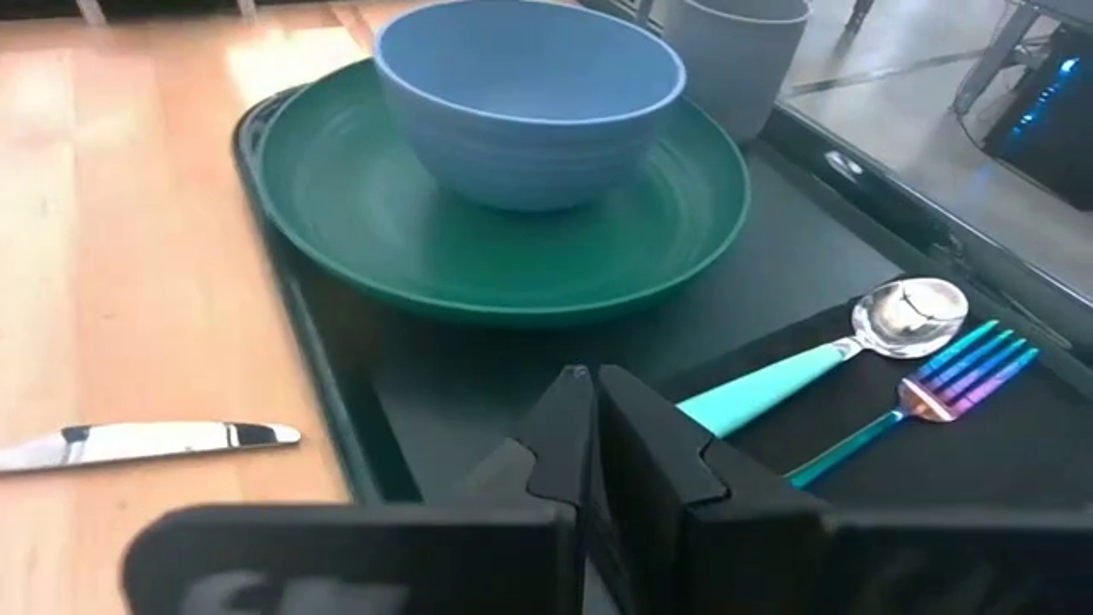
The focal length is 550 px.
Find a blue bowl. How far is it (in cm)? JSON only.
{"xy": [531, 93], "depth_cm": 33.1}
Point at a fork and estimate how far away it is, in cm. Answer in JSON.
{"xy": [931, 402], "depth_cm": 23.1}
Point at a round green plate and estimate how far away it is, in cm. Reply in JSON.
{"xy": [514, 224], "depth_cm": 28.9}
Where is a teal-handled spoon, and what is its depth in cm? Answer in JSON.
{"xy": [803, 366], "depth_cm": 23.5}
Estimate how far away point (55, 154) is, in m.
0.30
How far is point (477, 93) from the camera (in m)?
0.32
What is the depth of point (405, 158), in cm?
31.9
